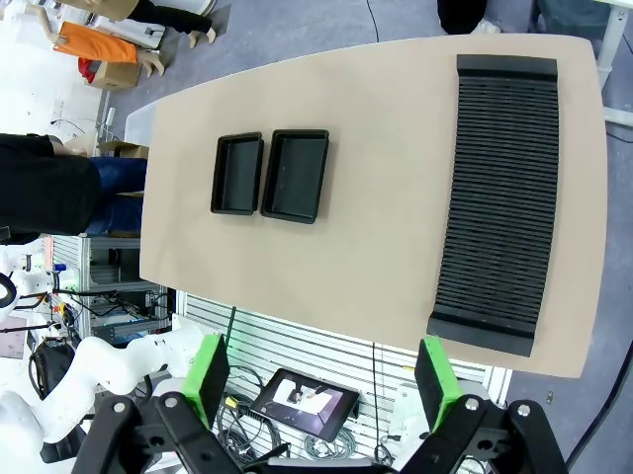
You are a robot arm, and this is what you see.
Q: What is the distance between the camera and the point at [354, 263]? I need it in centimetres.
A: 67.6 centimetres.
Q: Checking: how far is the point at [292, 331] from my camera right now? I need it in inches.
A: 36.1 inches.
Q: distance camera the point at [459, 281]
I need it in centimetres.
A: 55.1 centimetres.
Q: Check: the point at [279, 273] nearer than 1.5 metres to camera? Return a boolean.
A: True
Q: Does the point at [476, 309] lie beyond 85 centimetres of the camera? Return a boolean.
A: False
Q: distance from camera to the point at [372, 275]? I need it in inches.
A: 25.9 inches.
